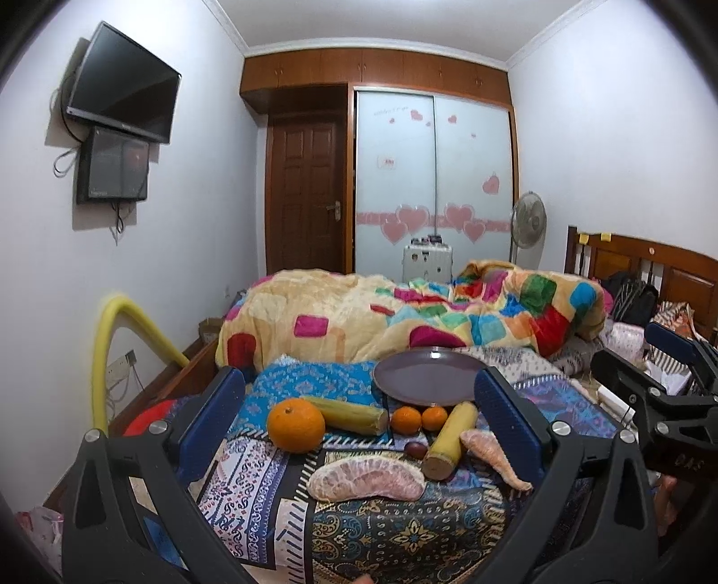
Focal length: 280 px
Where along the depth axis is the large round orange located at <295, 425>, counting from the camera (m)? 0.260
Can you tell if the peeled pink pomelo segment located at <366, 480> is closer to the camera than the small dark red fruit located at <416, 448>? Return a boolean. true
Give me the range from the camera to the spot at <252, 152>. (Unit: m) 2.452
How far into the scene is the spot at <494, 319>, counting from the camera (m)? 0.784
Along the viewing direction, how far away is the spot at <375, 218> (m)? 2.230
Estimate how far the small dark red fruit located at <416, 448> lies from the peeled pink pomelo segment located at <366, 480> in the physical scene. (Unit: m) 0.070
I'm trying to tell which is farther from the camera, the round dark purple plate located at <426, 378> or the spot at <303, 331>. spot at <303, 331>
